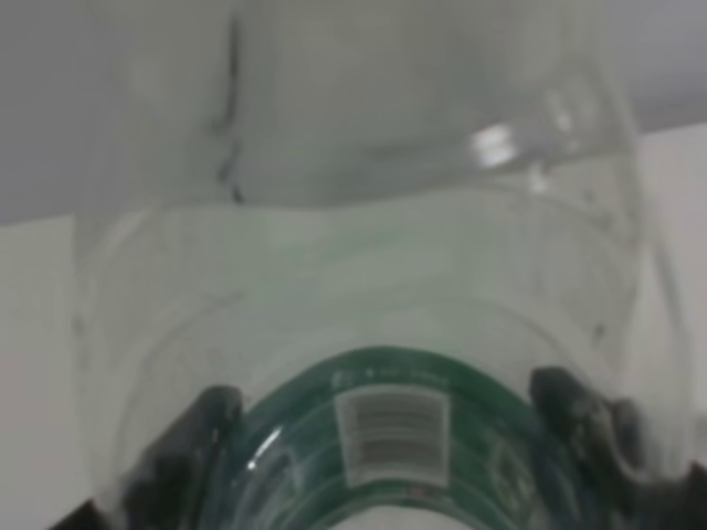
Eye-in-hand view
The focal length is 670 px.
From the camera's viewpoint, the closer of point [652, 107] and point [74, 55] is point [74, 55].
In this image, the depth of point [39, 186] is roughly 37.4 cm.
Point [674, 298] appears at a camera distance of 31.4 cm.
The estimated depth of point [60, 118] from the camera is 35.6 cm.
